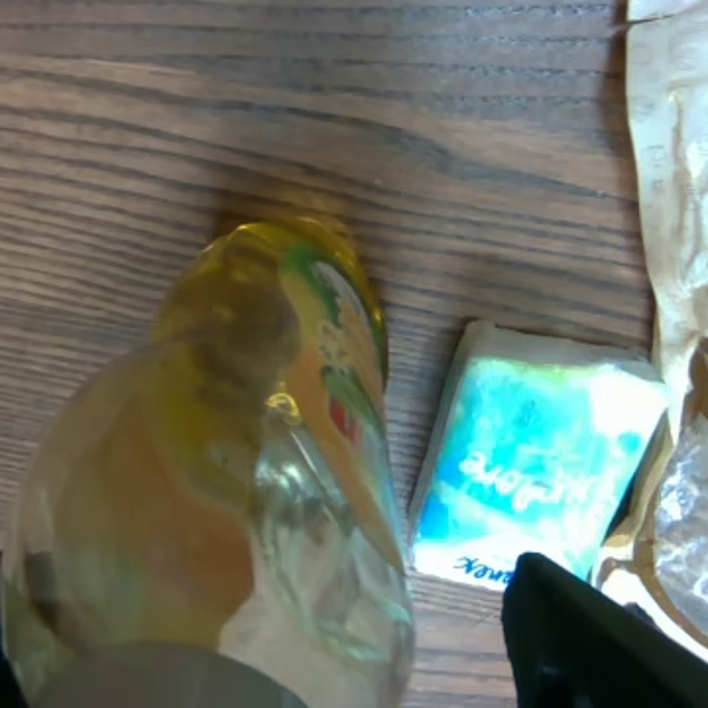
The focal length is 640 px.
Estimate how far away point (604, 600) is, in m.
0.076
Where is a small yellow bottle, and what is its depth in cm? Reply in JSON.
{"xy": [203, 557], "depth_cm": 7.0}
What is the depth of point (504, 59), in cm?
15.9
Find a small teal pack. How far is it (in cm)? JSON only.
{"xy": [553, 402], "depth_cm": 16.0}
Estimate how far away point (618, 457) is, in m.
0.163
